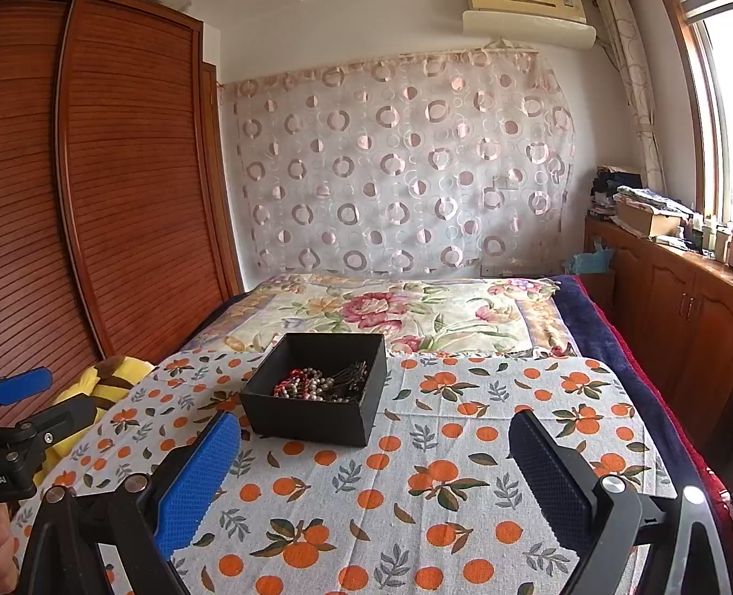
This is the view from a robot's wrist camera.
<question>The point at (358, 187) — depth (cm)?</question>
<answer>211.5</answer>
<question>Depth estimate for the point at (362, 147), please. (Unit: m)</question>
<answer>2.015</answer>
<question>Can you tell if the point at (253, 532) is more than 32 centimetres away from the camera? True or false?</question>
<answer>false</answer>
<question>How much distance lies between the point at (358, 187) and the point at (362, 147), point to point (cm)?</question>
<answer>27.2</answer>
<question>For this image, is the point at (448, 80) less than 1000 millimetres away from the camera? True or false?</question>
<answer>false</answer>
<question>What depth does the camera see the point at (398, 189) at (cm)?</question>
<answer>207.7</answer>
